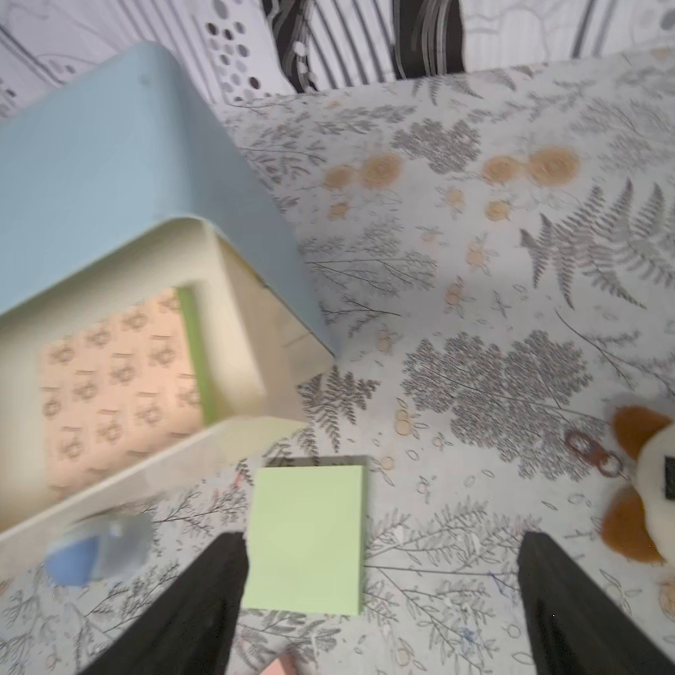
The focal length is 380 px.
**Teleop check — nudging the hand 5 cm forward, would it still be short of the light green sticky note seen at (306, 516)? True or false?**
True

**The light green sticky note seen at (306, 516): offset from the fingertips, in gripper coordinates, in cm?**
Using the gripper's own axes, the move from the fingertips to the light green sticky note seen at (306, 516) is 5.2 cm left, 12.3 cm down and 11.2 cm forward.

